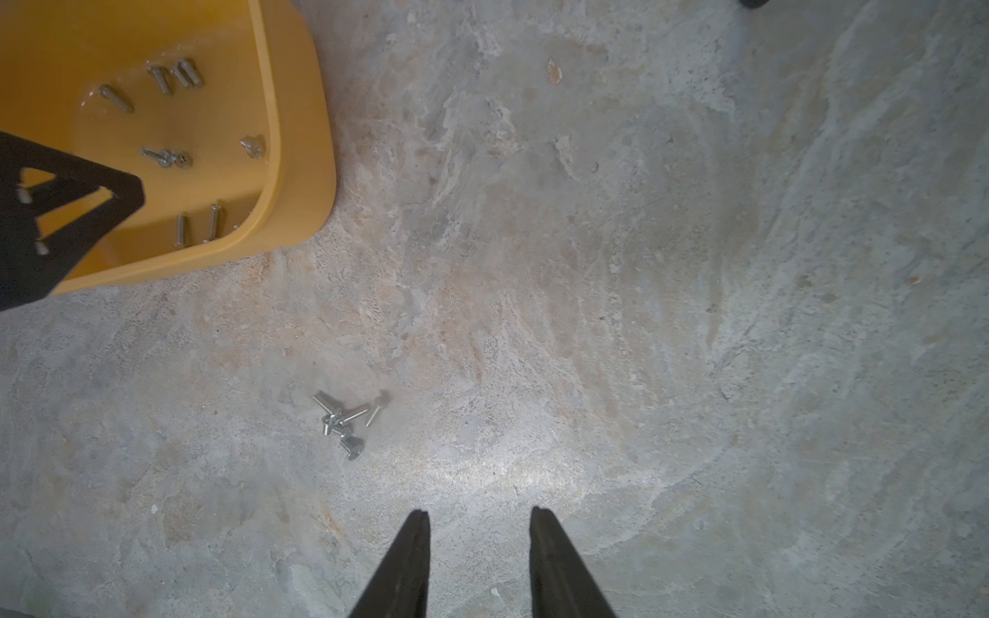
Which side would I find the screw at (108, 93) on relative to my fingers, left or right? Pretty sure it's left.
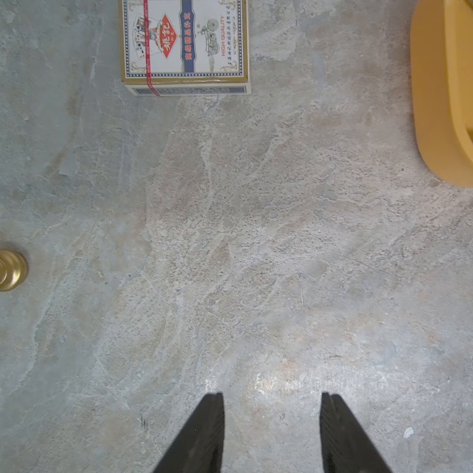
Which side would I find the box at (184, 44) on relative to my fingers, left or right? Pretty sure it's left.
